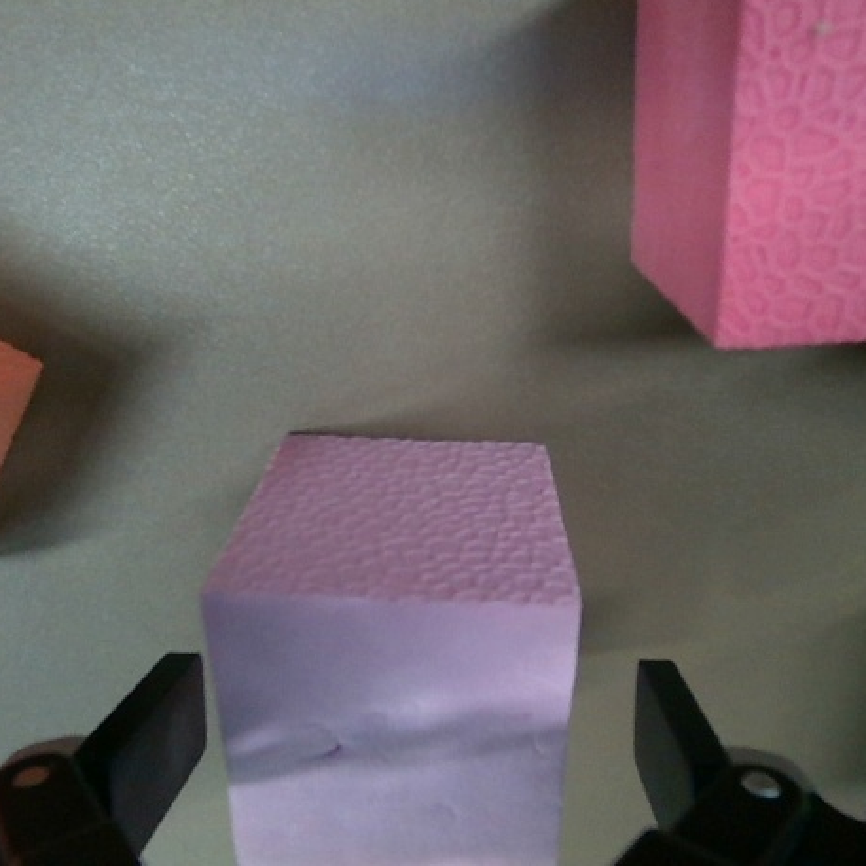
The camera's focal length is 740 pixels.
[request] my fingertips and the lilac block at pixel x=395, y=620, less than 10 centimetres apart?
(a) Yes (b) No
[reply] (a)
